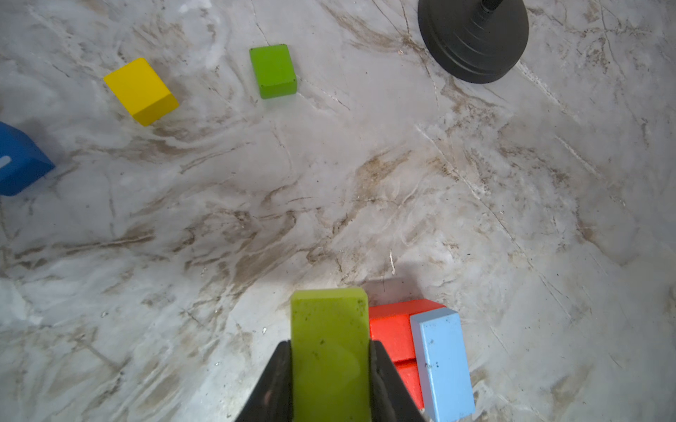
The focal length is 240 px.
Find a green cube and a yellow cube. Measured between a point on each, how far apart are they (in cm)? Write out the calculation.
Green cube: pixel (271, 59), depth ≈ 18.2 cm
Yellow cube: pixel (135, 82), depth ≈ 16.1 cm
Difference across the image ≈ 9.1 cm
Depth difference = 18.2 - 16.1 = 2.1 cm
Straight-line distance = √(difference across the image² + depth difference²) = √(9.1² + 2.1²) = 9.3 cm
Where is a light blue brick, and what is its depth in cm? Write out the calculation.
Position in the image: (435, 326)
Opposite edges: (418, 369), (467, 361)
Apparent size = √((467 - 418)² + (369 - 361)²) = 50 px
True size ≈ 3.2 cm
Distance = focal length × true size / apparent size = 240 × 3.2 / 50 = 15.4 cm
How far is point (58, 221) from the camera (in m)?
0.158
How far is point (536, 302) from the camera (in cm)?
22.3
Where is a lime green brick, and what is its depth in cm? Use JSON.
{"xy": [329, 314], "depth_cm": 9.3}
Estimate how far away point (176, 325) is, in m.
0.165
